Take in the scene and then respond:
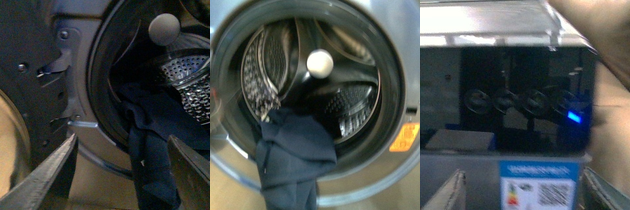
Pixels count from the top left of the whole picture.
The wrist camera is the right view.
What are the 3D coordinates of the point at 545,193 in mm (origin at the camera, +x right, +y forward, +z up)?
(18, 240, -82)

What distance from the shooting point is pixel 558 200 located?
243mm

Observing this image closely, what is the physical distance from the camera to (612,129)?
1.223ft

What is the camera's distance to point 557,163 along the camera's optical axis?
0.746ft

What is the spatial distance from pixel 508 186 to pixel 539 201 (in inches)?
1.30

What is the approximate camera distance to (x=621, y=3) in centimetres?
56.9

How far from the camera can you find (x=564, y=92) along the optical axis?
21.7 centimetres

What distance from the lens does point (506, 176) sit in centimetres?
23.3

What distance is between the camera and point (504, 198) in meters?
0.24

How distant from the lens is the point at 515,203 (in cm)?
24.5

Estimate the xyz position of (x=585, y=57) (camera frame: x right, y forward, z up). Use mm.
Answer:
(46, 210, 37)

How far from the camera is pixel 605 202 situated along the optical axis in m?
0.08

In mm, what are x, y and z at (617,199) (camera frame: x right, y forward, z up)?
(27, 80, -28)

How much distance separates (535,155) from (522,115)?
0.134ft
